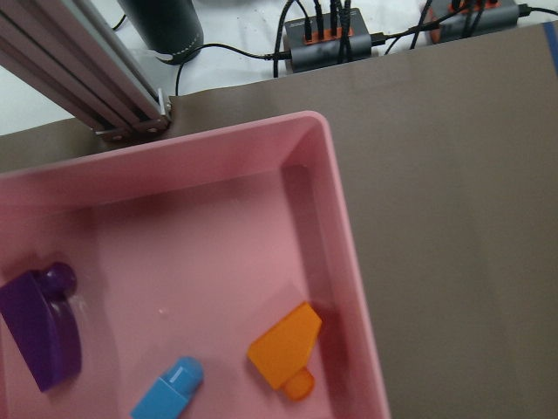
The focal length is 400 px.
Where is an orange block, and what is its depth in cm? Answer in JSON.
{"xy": [280, 353], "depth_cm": 32.1}
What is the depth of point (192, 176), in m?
0.352
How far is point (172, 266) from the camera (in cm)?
36.6
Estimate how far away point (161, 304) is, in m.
0.362
